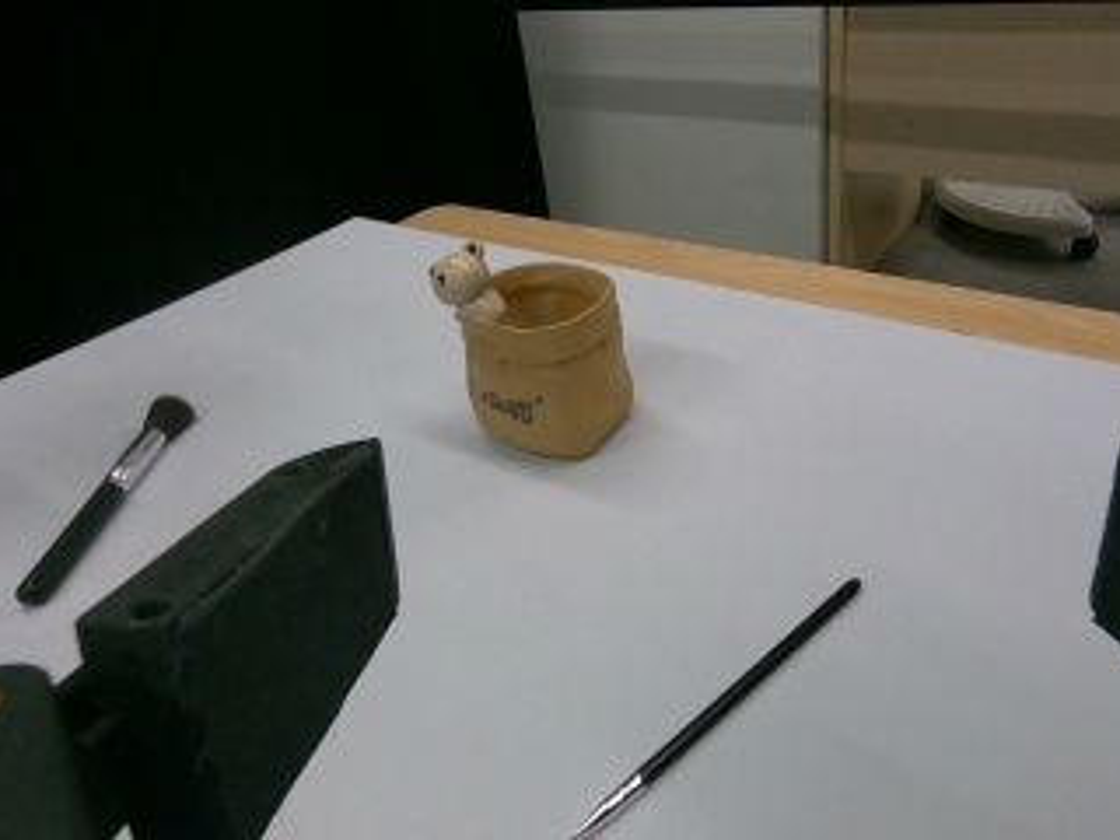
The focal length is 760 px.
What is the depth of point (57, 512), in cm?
39.1
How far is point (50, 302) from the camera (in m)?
1.09
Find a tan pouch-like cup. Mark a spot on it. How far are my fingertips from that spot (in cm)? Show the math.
Where the fingertips would meet: pixel (734, 463), depth: about 11.2 cm
Tan pouch-like cup: pixel (544, 358), depth: about 34.8 cm
Forward = object depth - fingertip depth = 34.8 - 11.2 = 23.6 cm
Right of the fingertips: about -6.8 cm
Down from the fingertips: about -3.4 cm
Total distance = sqrt(forward^2 + right^2 + down^2) = sqrt(23.6^2 + (-6.8)^2 + (-3.4)^2) = 24.8 cm
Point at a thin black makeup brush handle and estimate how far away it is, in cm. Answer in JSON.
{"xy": [50, 572], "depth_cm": 34.4}
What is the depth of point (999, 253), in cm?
188.1
